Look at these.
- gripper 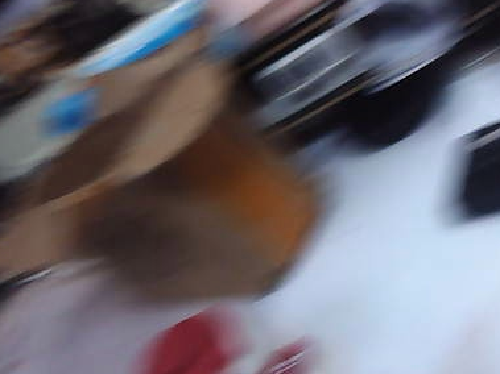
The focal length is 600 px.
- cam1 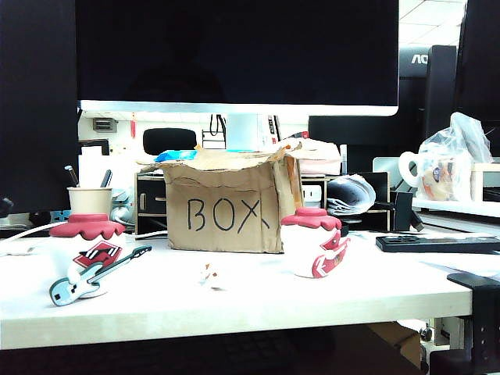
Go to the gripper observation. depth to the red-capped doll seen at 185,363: 30.1 cm.
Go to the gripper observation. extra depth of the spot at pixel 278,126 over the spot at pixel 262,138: 11.6 cm.
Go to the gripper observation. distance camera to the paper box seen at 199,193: 39.0 cm.
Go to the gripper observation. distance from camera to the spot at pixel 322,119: 57.2 cm.
